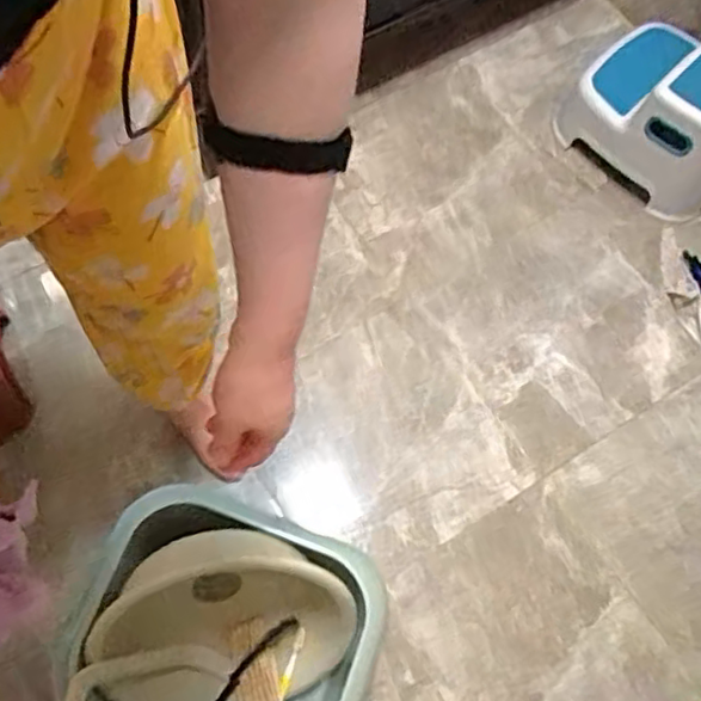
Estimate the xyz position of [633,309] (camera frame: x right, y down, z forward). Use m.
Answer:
(0.529, -0.073, 1.490)

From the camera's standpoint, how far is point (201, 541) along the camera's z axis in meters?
1.019

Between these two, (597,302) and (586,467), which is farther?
(597,302)

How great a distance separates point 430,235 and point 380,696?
83.0 cm

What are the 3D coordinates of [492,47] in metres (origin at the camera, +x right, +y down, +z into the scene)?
(0.312, -0.669, 1.782)

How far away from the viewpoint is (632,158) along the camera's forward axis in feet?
4.966

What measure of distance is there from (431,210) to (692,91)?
1.642 feet

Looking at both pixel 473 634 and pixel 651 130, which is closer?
pixel 473 634

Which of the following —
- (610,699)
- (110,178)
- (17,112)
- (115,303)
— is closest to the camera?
(17,112)

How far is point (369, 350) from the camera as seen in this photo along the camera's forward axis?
138.3 centimetres

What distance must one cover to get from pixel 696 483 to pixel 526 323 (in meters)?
0.398

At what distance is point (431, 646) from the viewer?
46.30 inches

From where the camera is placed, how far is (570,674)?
3.847ft

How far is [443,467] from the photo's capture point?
1299mm

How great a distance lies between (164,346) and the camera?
1034 millimetres

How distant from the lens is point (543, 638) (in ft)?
3.921

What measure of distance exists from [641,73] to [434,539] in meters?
0.977

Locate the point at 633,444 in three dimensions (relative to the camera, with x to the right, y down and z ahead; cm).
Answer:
(48.4, 16.5, 134.9)

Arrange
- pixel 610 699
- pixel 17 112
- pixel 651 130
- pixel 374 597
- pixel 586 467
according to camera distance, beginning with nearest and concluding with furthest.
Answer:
pixel 17 112, pixel 374 597, pixel 610 699, pixel 586 467, pixel 651 130

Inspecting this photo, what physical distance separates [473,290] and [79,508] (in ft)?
2.605

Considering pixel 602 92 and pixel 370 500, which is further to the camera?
pixel 602 92

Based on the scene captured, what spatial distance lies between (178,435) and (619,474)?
0.747 meters

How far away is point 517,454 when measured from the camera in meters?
1.323
